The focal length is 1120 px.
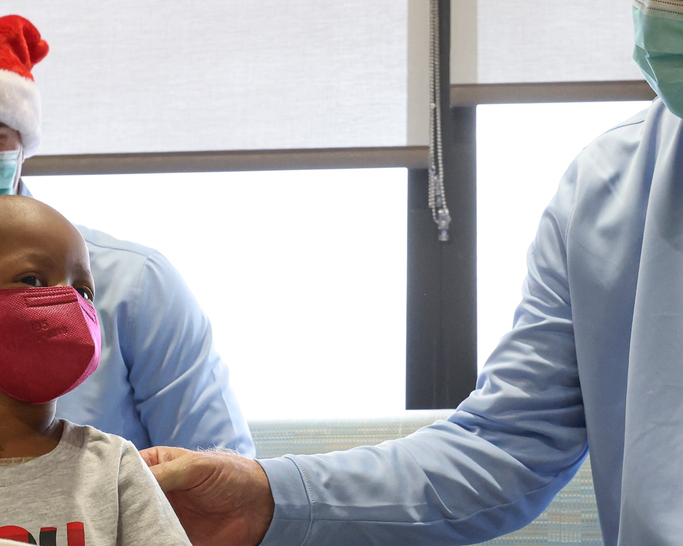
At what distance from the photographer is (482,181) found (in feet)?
9.32

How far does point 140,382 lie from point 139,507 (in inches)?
30.5

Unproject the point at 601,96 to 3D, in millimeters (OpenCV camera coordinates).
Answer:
(625, -424, 2720)

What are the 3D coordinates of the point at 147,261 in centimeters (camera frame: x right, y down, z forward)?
(-32, -2, 189)

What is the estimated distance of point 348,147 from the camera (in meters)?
2.76

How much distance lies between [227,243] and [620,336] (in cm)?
162

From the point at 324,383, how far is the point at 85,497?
1730 millimetres

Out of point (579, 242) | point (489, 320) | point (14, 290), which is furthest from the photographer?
point (489, 320)

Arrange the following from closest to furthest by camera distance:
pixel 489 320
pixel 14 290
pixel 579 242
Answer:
pixel 14 290 < pixel 579 242 < pixel 489 320

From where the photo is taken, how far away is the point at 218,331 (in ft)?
9.15

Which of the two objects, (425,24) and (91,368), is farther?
(425,24)

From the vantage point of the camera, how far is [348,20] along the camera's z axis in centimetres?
286

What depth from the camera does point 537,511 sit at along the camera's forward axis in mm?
1452

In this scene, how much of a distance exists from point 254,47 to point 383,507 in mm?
1774

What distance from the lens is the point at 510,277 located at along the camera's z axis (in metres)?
2.77

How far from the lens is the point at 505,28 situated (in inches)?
110

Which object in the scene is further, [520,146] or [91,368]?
[520,146]

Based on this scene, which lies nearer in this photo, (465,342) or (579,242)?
(579,242)

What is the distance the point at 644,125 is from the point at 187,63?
1.64 metres

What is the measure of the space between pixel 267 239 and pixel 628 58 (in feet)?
3.22

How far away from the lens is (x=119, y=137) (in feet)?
9.33

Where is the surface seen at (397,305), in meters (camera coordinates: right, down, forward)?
(0.14, 0.08, 2.78)

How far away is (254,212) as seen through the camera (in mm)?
2847
